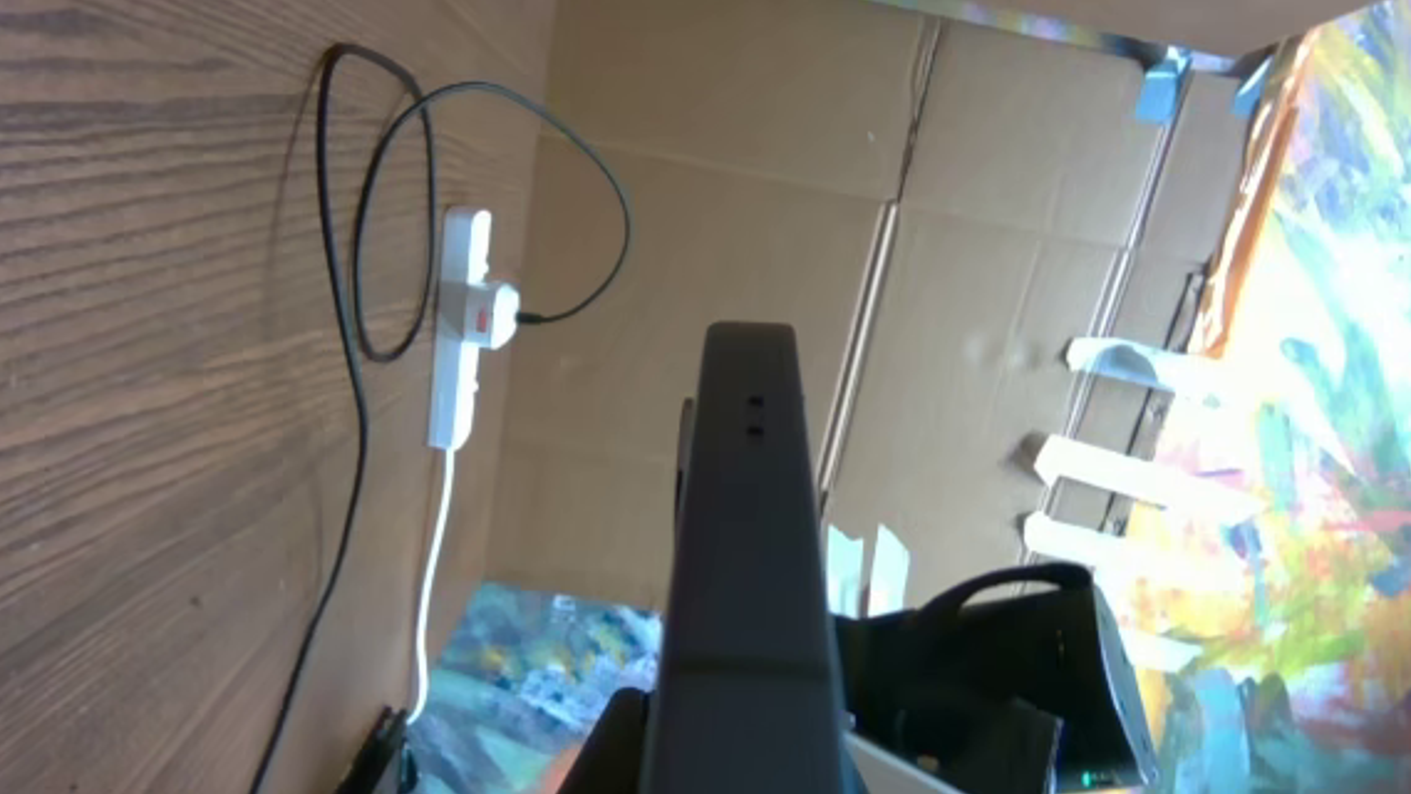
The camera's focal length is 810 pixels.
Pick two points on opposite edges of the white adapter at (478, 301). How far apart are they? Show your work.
Real size ≈ 20.4 cm
Opposite edges: (470, 432), (484, 209)
Size in pixels = √((484 − 470)² + (432 − 209)²) = 223 px
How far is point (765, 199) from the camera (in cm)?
98.2
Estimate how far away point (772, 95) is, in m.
0.95
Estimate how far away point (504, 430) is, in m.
1.06
